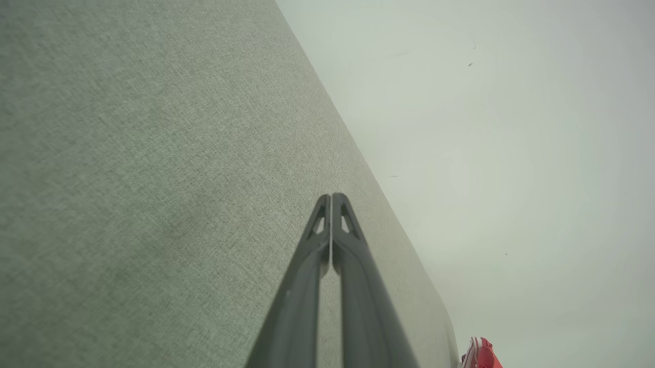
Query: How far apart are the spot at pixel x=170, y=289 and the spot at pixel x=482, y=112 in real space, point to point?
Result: About 63.8 centimetres.
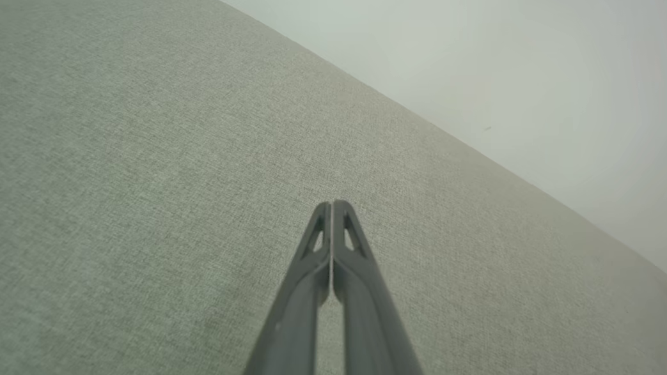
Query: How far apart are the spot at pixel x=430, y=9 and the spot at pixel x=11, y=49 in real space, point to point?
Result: About 54.5 centimetres.
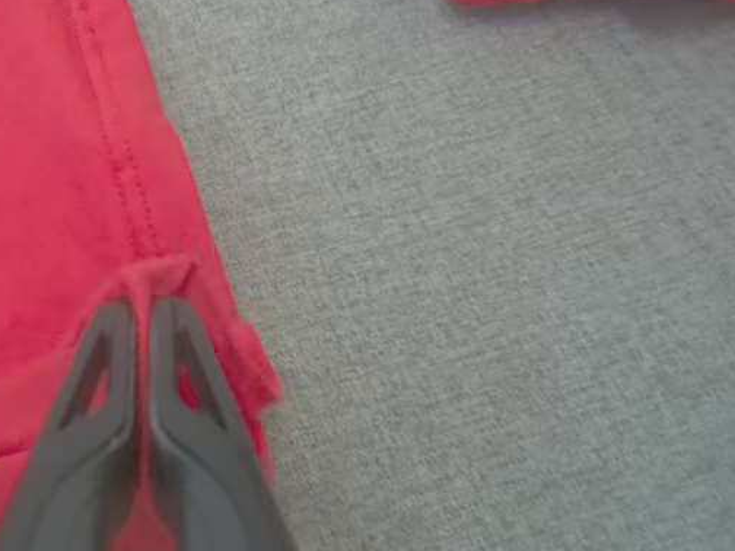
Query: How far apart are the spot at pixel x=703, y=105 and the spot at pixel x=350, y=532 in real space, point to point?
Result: About 13.6 centimetres.
